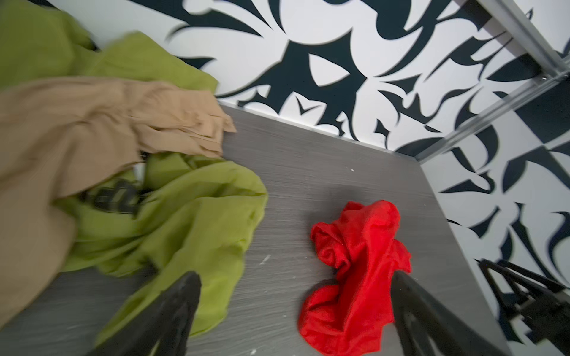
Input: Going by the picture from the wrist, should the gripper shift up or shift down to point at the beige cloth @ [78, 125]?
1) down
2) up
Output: 2
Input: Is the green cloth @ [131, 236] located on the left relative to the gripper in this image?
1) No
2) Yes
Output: 2
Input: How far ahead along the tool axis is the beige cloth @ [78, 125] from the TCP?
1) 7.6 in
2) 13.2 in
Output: 1
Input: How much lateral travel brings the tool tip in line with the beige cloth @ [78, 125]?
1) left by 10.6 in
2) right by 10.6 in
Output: 1
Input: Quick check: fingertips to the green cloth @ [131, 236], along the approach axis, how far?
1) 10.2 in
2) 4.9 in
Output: 2
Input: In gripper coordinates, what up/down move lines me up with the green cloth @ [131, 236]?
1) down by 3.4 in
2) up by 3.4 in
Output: 1
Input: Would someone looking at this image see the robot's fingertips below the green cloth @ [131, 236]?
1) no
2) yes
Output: 2
